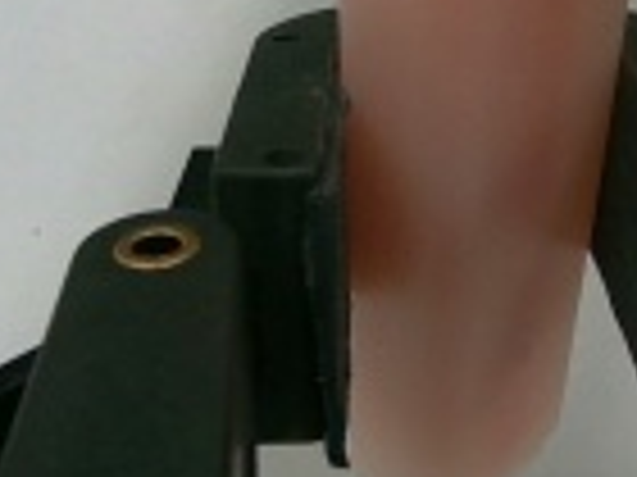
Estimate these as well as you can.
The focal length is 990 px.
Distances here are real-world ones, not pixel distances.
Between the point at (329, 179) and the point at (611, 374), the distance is 89 millimetres.
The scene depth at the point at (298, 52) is 99 millimetres.
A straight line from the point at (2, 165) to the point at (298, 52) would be 105 millimetres long.
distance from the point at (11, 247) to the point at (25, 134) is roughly 27 millimetres
